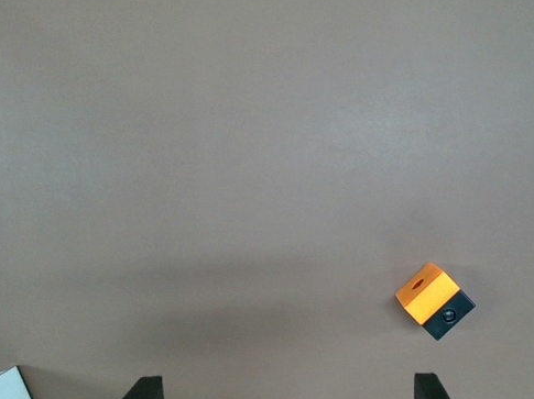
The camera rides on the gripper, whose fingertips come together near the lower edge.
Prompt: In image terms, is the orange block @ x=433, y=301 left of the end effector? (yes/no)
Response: No.

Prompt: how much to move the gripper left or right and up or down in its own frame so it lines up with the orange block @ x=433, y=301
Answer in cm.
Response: right 16.6, then down 8.4

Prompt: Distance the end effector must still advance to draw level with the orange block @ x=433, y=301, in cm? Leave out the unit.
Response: 38.7

